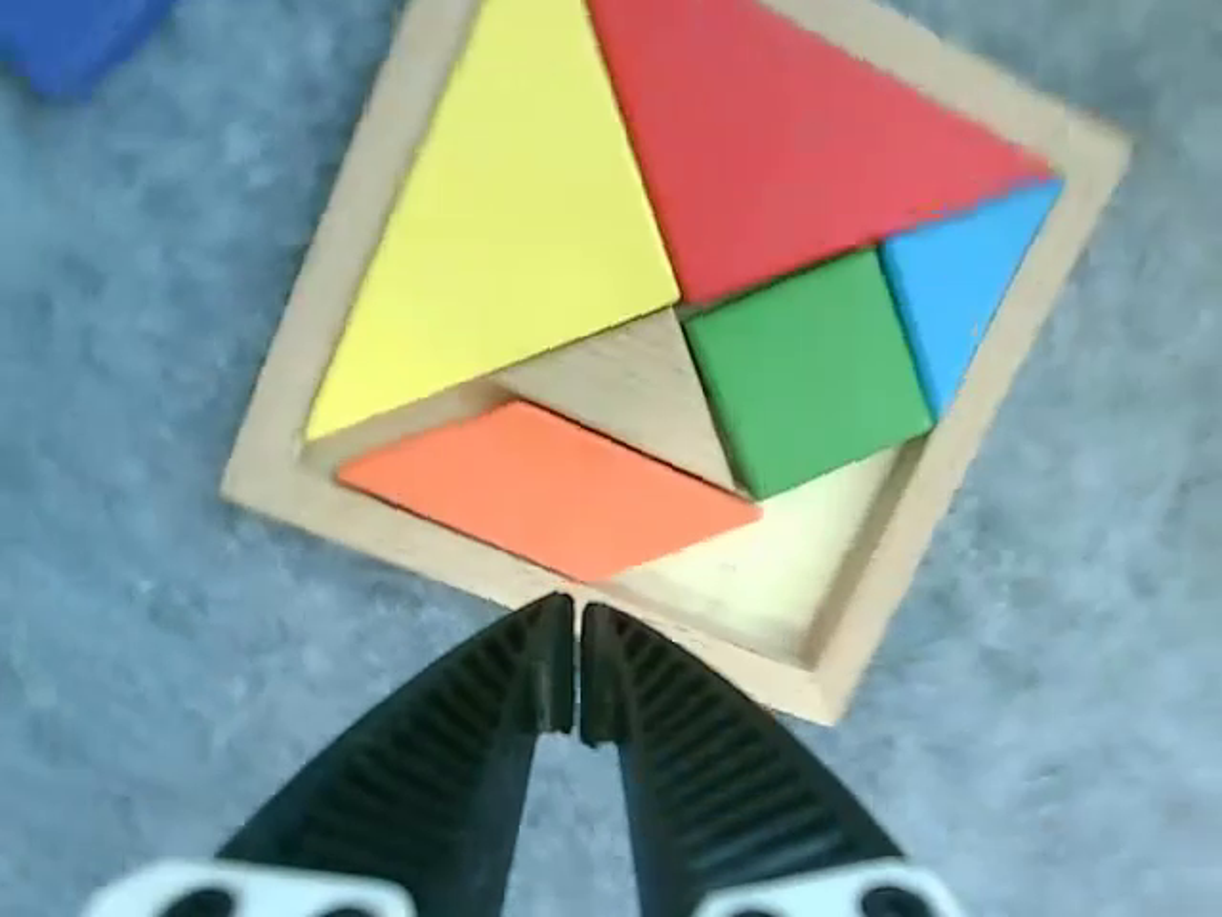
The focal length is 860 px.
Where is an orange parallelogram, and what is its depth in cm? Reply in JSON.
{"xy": [545, 488], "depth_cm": 15.2}
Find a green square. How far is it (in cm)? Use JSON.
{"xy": [812, 363], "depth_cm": 15.0}
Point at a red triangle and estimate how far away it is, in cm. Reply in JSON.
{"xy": [764, 134], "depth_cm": 14.2}
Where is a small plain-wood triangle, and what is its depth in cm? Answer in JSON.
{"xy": [640, 392], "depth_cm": 15.0}
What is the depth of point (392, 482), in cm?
15.0
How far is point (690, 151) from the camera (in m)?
0.141
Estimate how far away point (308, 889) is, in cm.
7.2
